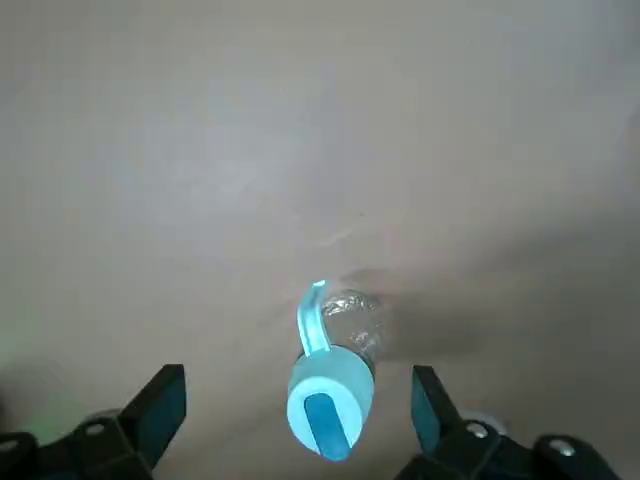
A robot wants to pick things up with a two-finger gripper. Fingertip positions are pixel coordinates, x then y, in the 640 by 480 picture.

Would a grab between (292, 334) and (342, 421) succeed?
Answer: No

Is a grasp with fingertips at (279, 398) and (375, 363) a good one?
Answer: Yes

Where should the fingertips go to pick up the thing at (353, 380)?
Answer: [[281, 407], [356, 347]]

